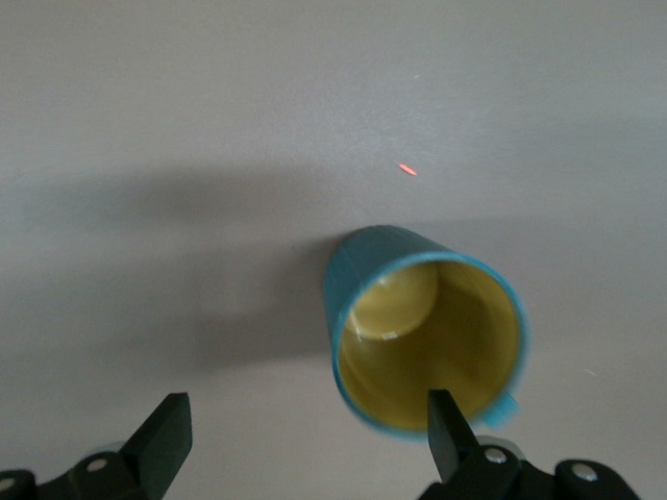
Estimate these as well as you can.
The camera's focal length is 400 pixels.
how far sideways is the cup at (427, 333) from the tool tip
From here, 6.8 cm to the right.
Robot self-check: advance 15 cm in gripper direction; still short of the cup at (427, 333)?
No
